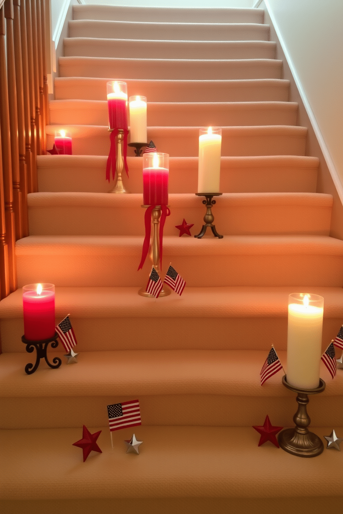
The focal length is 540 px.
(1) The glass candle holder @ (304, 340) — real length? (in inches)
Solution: I make the glass candle holder @ (304, 340) about 9.6 in.
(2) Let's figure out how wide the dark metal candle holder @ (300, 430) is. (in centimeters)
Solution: My estimate is 9.9 cm.
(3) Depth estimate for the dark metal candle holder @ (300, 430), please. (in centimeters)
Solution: The camera is 141.6 cm from the dark metal candle holder @ (300, 430).
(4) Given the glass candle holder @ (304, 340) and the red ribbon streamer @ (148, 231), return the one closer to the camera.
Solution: The glass candle holder is nearer the lens.
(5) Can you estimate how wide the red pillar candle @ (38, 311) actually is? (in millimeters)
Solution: About 87 mm, judging by the image.
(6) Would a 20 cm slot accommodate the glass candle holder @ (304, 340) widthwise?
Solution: yep
